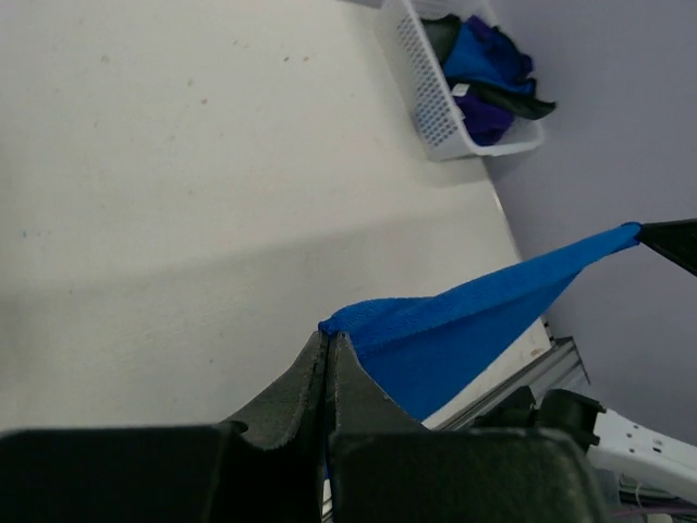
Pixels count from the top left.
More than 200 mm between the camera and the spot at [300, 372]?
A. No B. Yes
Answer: A
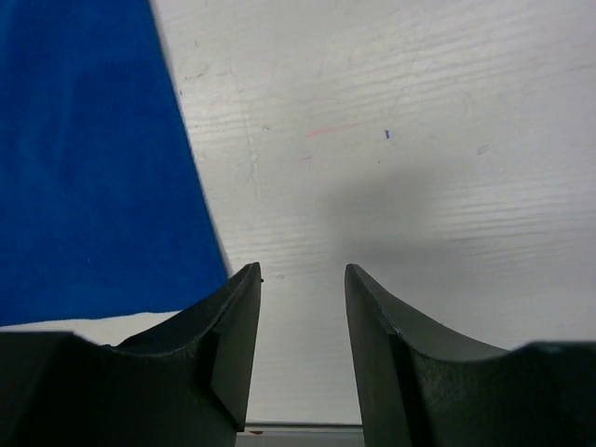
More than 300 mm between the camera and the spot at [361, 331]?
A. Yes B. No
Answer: B
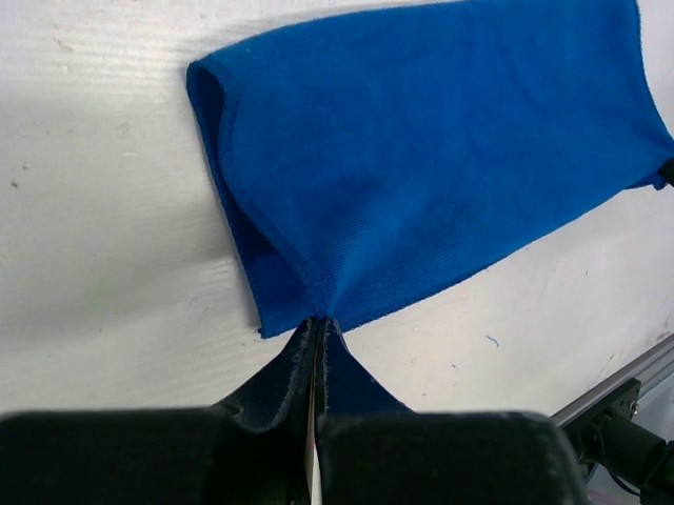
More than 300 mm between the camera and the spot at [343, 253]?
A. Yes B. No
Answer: B
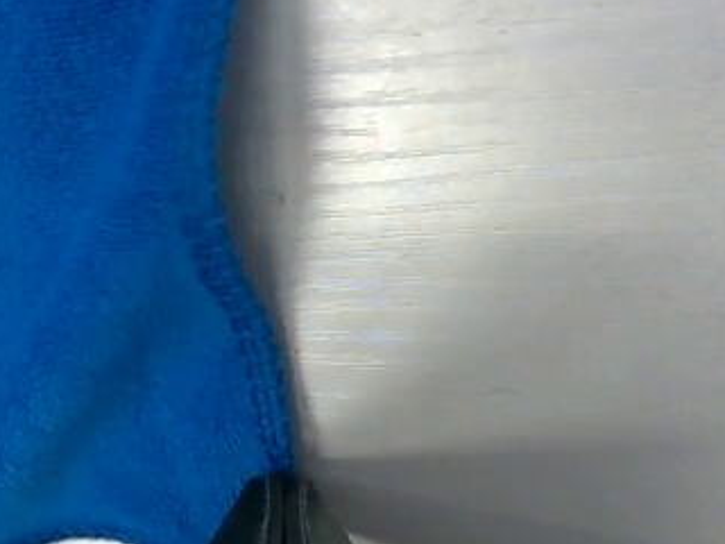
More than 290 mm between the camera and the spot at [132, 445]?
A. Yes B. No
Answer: B
